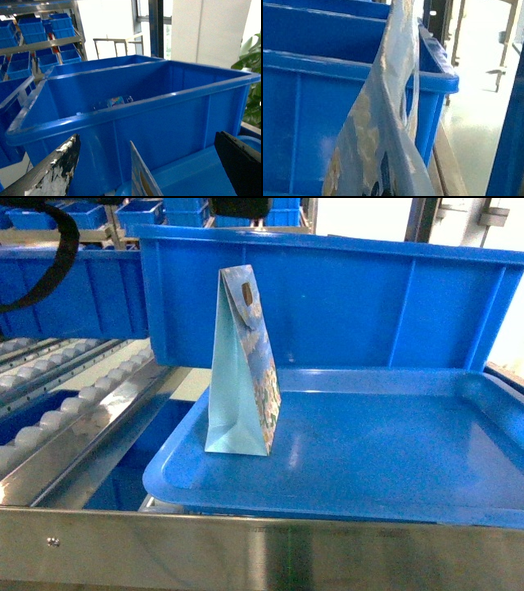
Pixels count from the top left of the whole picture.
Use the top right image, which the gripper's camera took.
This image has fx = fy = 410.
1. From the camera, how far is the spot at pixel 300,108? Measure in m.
The spot at pixel 300,108 sits about 0.367 m away.
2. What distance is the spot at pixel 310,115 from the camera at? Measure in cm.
Roughly 37.0 cm.
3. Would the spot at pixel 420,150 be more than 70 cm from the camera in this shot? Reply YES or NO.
NO
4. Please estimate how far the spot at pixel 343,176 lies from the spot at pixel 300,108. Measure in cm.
I'd say 23.4 cm.
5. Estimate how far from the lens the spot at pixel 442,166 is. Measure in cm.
It's 54.7 cm away.
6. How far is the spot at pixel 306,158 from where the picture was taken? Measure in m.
Close to 0.385 m.
